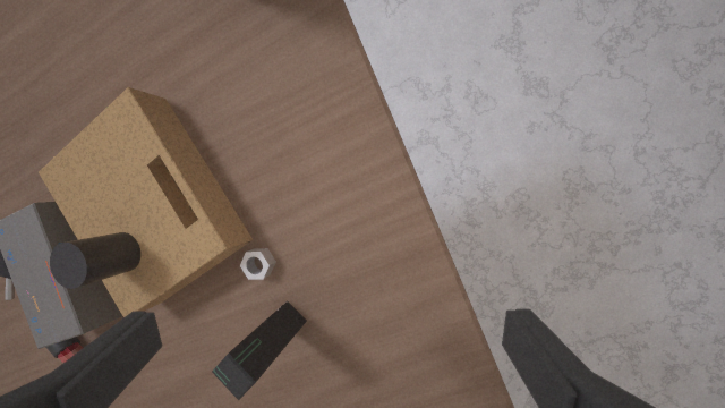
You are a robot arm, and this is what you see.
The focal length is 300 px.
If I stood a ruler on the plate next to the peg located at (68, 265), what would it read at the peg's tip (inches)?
1.1
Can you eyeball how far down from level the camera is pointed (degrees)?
77
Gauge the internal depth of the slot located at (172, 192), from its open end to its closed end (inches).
0.4
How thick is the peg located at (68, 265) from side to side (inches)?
0.9
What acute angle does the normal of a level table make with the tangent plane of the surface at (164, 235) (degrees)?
90
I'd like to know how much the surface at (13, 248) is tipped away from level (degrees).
0
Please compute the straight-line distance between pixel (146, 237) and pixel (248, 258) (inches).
2.2
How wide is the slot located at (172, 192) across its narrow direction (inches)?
0.4
